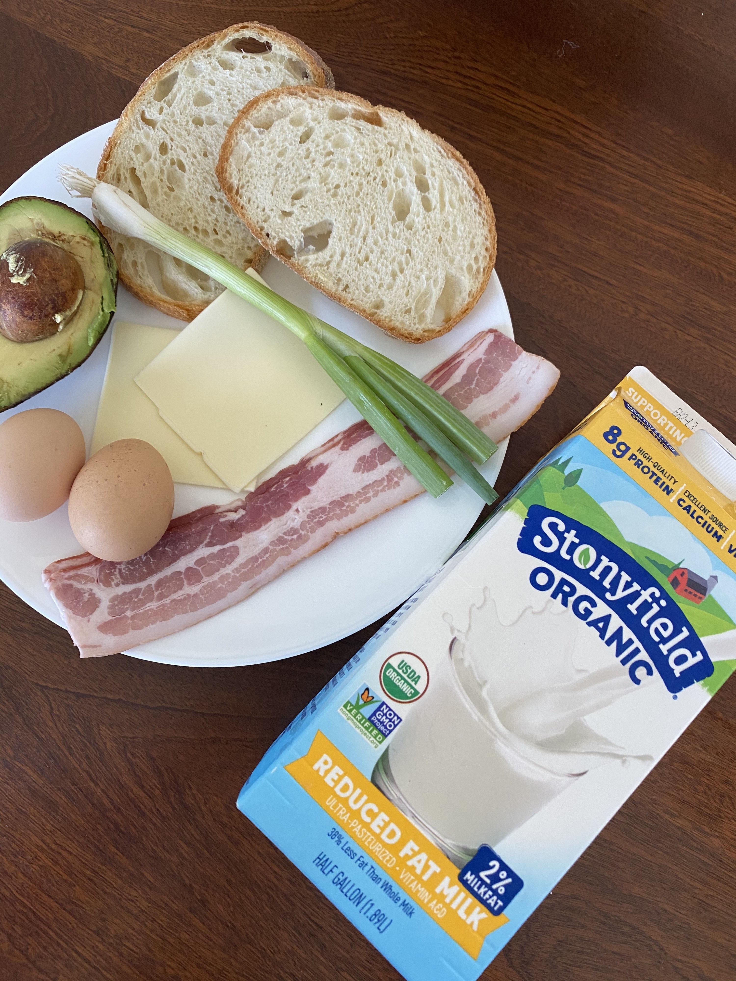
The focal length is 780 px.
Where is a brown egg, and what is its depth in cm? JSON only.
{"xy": [122, 500], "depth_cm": 32.6}
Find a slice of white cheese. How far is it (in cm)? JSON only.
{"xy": [240, 389], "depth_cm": 37.5}
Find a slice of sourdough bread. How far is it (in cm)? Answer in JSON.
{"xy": [189, 155], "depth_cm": 39.0}
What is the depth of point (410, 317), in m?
0.382
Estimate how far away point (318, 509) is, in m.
0.371
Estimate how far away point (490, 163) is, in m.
0.414
